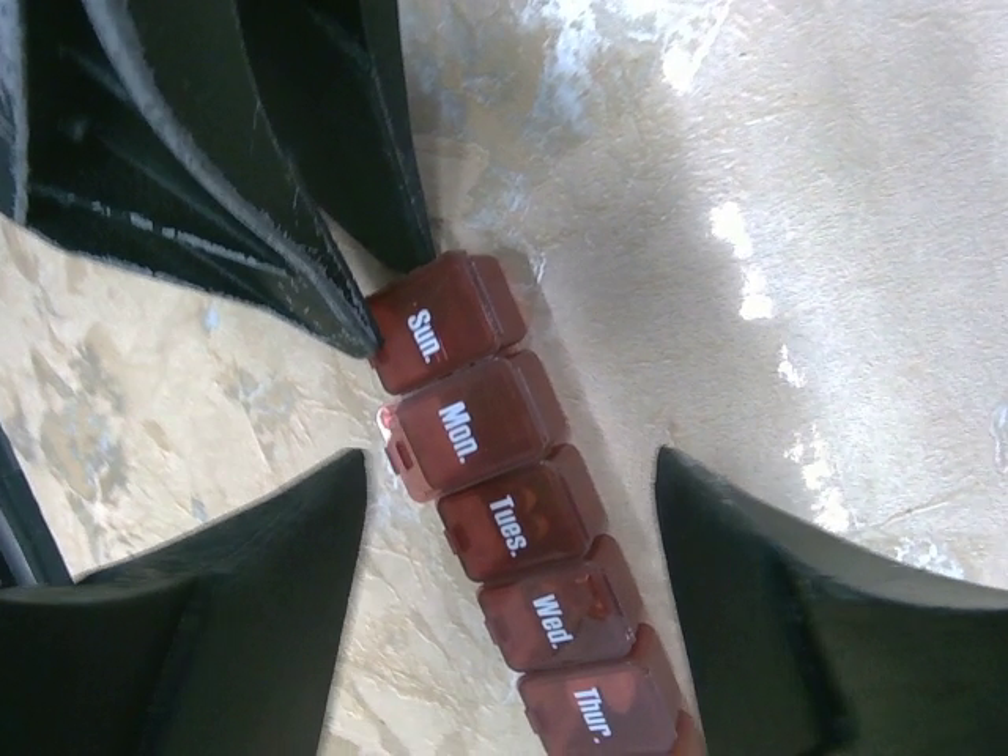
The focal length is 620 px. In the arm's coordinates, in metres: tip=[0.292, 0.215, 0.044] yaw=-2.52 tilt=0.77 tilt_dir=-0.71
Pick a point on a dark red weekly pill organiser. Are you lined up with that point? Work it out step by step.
Dark red weekly pill organiser: pixel (478, 444)
Going straight down, the gripper lands at: (518, 454)
Gap right in the image ~ -0.010 m
Gap up in the image ~ 0.002 m
Image right, in the arm's axes = (cos(yaw), sin(yaw)) = (cos(-2.52), sin(-2.52)) = (-0.813, -0.582)
Image up, in the arm's axes = (-sin(yaw), cos(yaw)) = (0.582, -0.813)
Move = gap right * image right + gap up * image up = -0.010 * (-0.813, -0.582) + 0.002 * (0.582, -0.813) = (0.009, 0.004) m
Goal = tip + move = (0.292, 0.215) + (0.009, 0.004) = (0.301, 0.219) m
Distance to move = sqrt(0.009**2 + 0.004**2) = 0.010 m
Lined up (within 0.02 m)? 0.010 < 0.02, so yes
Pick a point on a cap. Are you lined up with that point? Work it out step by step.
Cap: pixel (446, 315)
Going straight down, the gripper lands at: (518, 454)
Gap right in the image ~ -0.019 m
Gap up in the image ~ 0.034 m
Image right, in the arm's axes = (cos(yaw), sin(yaw)) = (cos(-2.52), sin(-2.52)) = (-0.813, -0.582)
Image up, in the arm's axes = (-sin(yaw), cos(yaw)) = (0.582, -0.813)
Move = gap right * image right + gap up * image up = -0.019 * (-0.813, -0.582) + 0.034 * (0.582, -0.813) = (0.035, -0.017) m
Goal = tip + move = (0.292, 0.215) + (0.035, -0.017) = (0.327, 0.198) m
Distance to move = sqrt(0.035**2 + (-0.017)**2) = 0.039 m
Lined up (within 0.02 m)? 0.039 >= 0.02, so no
